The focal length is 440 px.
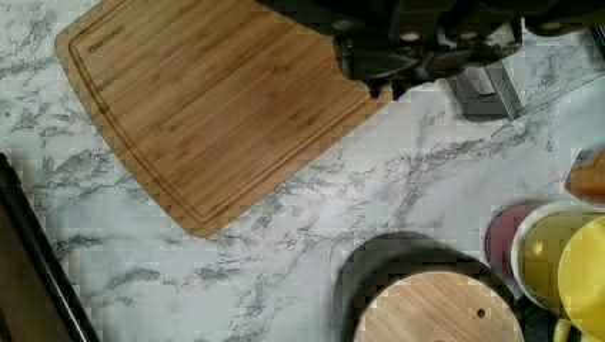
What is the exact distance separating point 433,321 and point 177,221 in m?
0.297

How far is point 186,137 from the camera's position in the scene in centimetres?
50.5

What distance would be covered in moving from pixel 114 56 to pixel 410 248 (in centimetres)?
39.0

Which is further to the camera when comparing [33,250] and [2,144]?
[2,144]

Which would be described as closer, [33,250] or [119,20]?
[33,250]

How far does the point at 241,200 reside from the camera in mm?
506

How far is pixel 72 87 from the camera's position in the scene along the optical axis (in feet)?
1.682

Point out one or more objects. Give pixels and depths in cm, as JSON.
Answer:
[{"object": "handle", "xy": [507, 91], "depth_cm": 44.4}]

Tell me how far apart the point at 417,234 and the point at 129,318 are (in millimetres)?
350

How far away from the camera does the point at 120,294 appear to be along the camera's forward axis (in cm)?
51.6

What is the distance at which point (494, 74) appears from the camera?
0.445 metres

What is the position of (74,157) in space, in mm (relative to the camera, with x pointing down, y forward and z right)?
(-11, 514, -272)

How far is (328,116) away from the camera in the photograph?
0.504 meters

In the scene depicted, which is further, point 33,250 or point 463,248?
point 463,248

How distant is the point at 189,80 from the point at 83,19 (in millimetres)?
142

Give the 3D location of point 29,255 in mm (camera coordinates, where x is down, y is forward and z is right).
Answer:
(92, 454, -288)

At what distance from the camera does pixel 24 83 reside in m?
0.515

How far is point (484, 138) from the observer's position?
520mm
